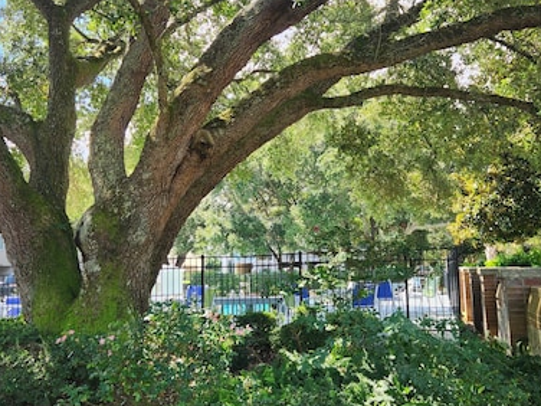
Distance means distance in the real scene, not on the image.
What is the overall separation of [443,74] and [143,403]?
677cm

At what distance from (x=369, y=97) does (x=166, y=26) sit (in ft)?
10.5

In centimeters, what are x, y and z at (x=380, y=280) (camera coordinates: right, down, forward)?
(173, 121, 879)

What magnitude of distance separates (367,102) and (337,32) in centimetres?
266

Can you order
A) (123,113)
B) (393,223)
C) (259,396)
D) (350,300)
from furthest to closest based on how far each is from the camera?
(393,223) > (123,113) > (350,300) > (259,396)

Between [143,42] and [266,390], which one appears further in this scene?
[143,42]

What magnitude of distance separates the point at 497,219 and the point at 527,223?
610 millimetres

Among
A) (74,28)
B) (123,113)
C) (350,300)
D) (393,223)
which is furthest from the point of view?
(393,223)

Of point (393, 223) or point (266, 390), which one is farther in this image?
point (393, 223)

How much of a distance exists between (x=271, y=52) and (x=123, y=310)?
6546 mm

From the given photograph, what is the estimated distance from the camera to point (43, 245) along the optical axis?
7.28 metres

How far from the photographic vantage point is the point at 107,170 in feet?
24.4

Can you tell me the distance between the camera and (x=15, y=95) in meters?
10.2

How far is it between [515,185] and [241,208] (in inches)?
674

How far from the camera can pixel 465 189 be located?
44.7ft

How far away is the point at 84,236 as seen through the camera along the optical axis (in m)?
7.23

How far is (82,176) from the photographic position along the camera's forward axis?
56.5ft

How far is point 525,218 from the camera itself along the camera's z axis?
1155 cm

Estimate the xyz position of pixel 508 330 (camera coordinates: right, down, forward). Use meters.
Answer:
(2.74, 1.46, 6.36)

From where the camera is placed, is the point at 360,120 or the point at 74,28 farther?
the point at 360,120

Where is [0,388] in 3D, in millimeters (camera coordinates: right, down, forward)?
(-2559, 1759, 5564)

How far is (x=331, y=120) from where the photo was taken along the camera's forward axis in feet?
46.2

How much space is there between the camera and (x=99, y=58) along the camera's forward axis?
32.1ft
